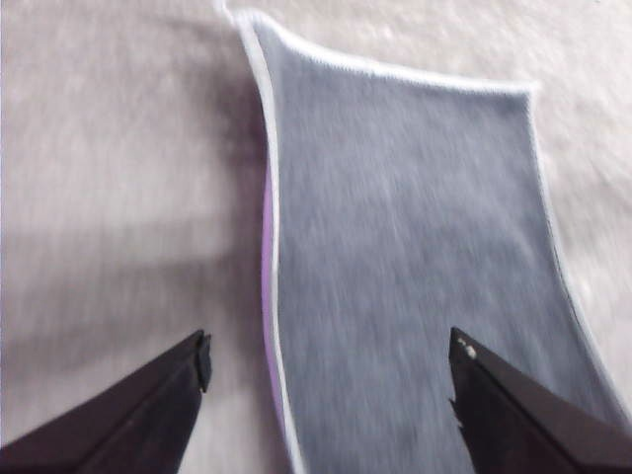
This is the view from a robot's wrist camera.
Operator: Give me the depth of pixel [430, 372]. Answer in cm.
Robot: 21.9 cm
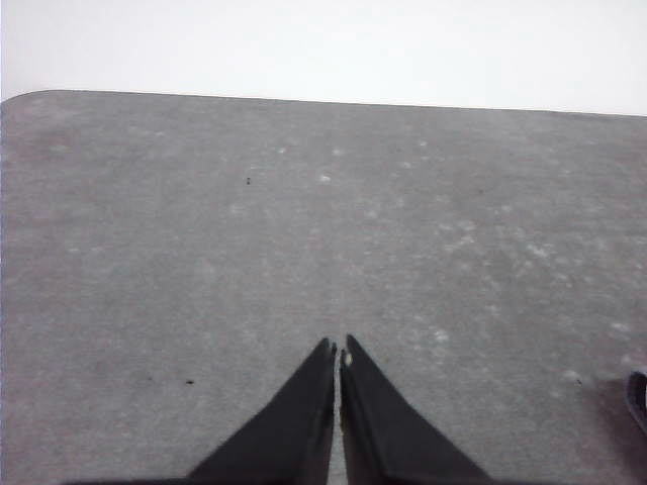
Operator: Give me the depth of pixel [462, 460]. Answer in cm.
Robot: 7.3 cm
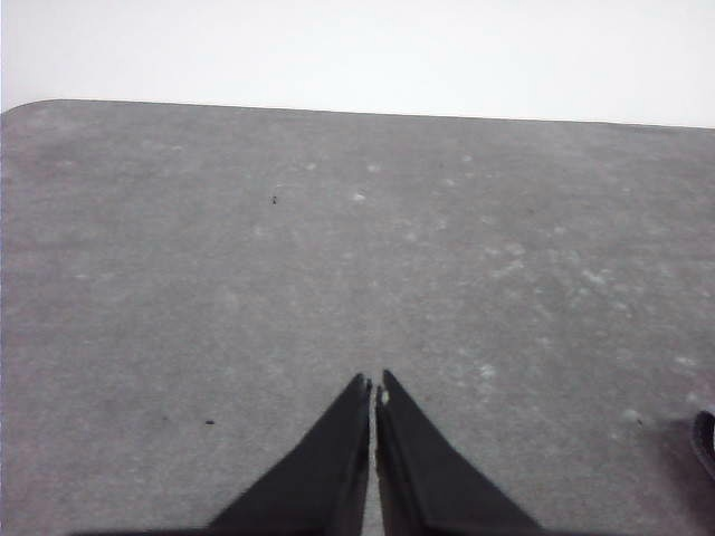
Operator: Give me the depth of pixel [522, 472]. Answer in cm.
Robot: 23.8 cm
